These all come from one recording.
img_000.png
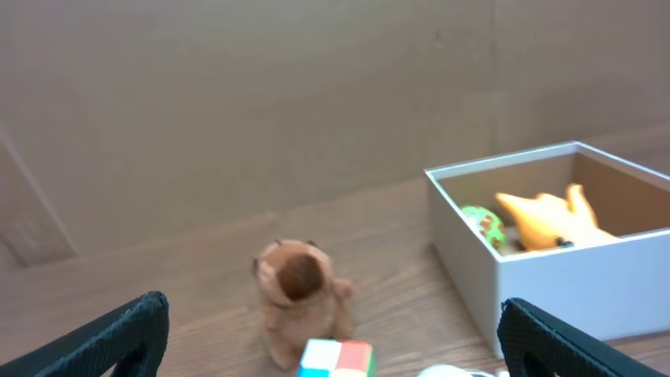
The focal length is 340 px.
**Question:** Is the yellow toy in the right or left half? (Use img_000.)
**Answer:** right

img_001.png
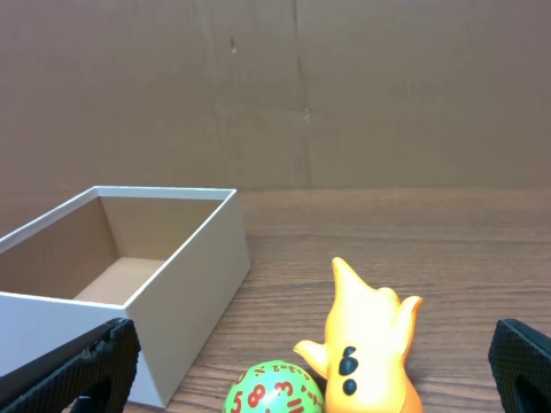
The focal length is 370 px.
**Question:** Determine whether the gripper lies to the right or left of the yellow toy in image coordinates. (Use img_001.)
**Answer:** left

